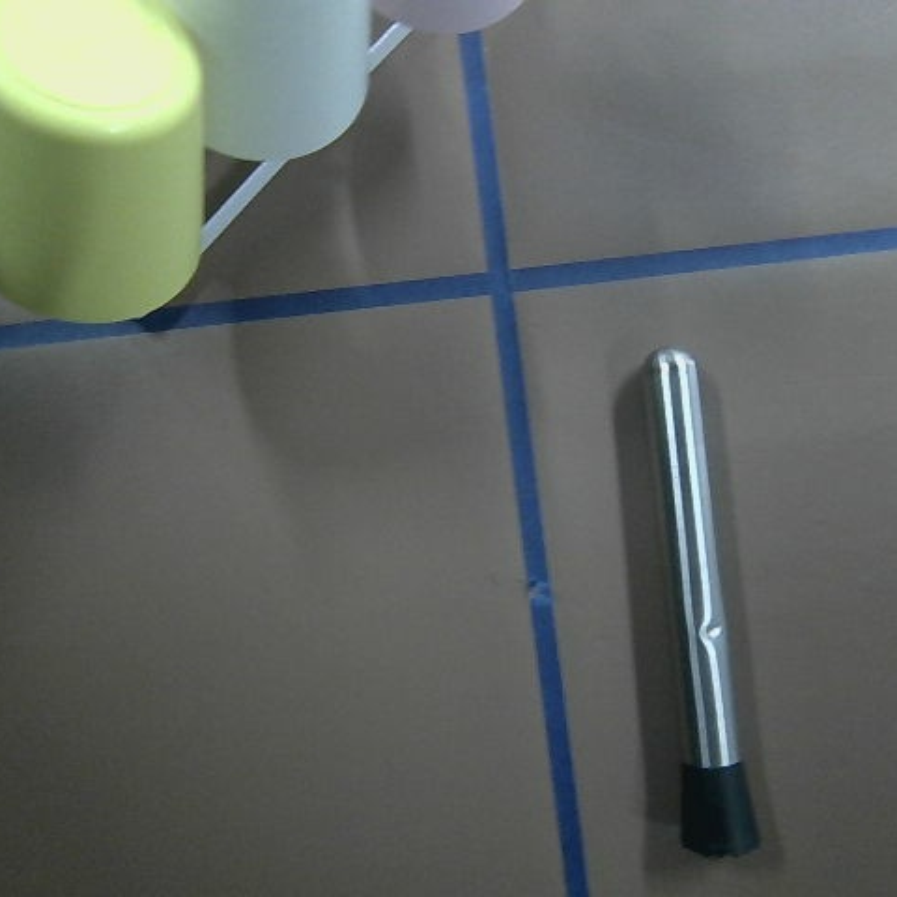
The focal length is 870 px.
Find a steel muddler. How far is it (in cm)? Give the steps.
Pixel: (696, 619)
Endpoints: (656, 352), (722, 856)
Span in the image = √((722 − 656)² + (856 − 352)²) = 508 px
Real span ≈ 20.9 cm
Distance = focal length × real span / span in the image = 870 × 20.9 / 508 = 35.8 cm
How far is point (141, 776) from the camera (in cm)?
36.1
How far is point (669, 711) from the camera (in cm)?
37.3
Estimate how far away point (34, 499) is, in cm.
36.0
